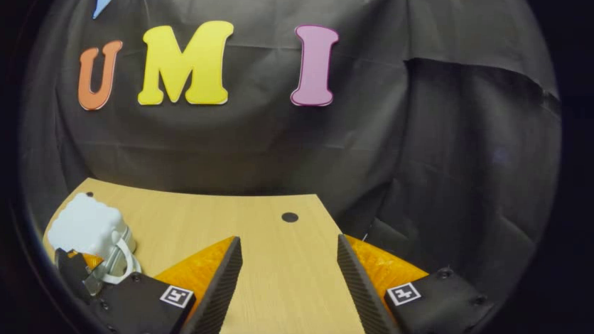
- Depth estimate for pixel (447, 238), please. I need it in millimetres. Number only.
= 705
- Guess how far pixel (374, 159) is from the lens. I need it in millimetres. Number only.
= 862
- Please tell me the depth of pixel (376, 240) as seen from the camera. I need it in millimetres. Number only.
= 1027
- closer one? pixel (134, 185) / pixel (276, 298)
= pixel (276, 298)
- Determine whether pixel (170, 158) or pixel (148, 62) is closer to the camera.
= pixel (148, 62)
